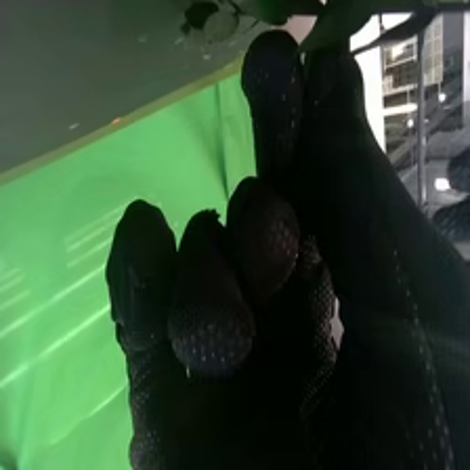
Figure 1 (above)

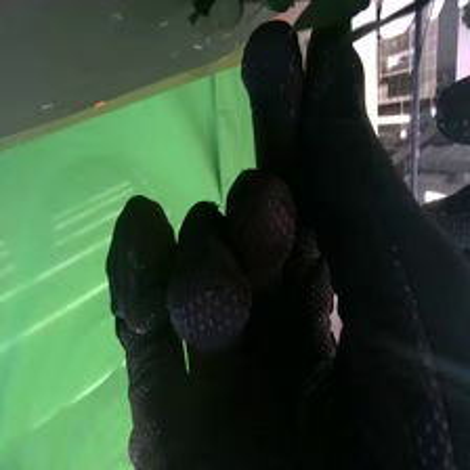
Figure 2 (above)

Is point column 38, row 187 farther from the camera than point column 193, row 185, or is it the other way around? Point column 193, row 185 is more distant.
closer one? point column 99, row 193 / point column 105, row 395 Going with point column 99, row 193.
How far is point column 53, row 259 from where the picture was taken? I'd say 101 centimeters.
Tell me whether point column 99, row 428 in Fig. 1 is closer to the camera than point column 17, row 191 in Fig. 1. No.
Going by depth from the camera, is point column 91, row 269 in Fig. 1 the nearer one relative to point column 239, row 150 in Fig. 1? Yes.
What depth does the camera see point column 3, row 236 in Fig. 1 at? It's about 94 centimeters away.
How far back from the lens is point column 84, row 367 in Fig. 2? 113 centimeters from the camera.
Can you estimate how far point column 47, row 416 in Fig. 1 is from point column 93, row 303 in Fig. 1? Straight line: 35 centimeters.
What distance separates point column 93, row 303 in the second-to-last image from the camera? Its depth is about 111 centimeters.
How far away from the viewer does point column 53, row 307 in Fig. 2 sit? 103 centimeters.
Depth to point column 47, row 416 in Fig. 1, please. Around 107 centimeters.
